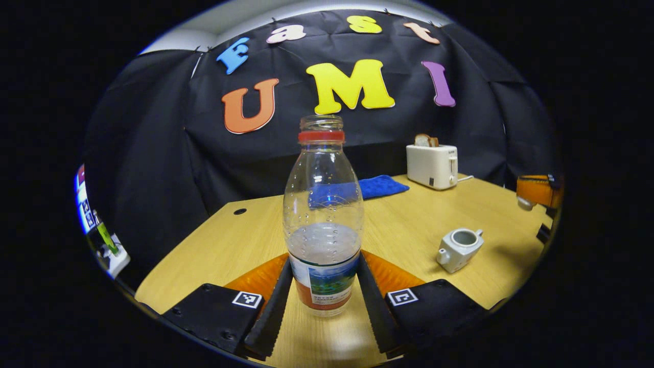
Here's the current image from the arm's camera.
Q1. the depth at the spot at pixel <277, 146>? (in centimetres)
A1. 59.9cm.

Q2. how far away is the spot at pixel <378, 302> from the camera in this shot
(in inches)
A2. 2.5in.

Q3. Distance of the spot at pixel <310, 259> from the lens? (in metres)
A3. 0.093m.

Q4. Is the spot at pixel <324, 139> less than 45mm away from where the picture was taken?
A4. No.

